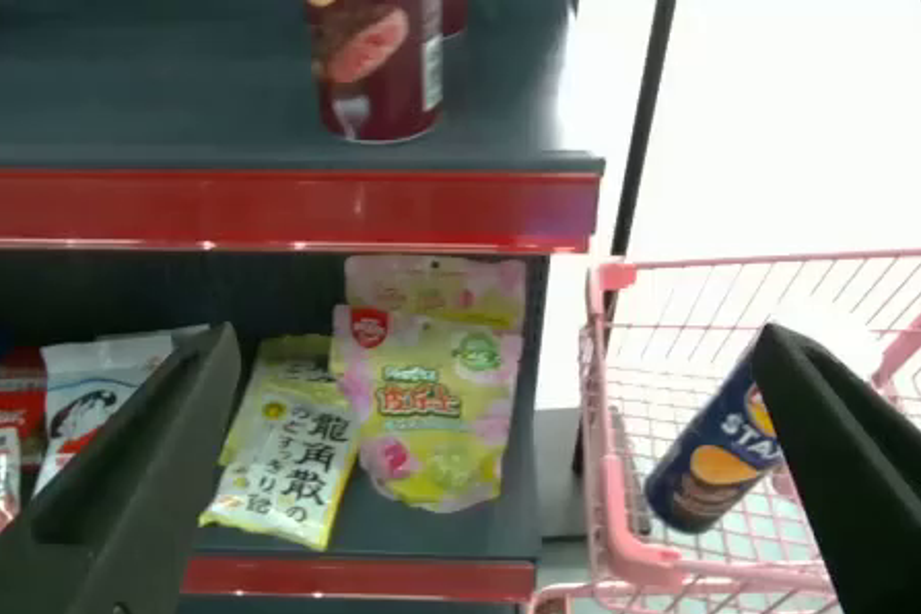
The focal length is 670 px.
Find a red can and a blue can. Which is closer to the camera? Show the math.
Red can: pixel (376, 33), depth ≈ 31.2 cm
Blue can: pixel (724, 452), depth ≈ 48.1 cm
Comparison: 31.2 < 48.1
Closer to the camera: red can
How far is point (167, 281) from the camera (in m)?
0.782
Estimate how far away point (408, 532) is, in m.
0.658
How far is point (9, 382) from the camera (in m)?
0.774
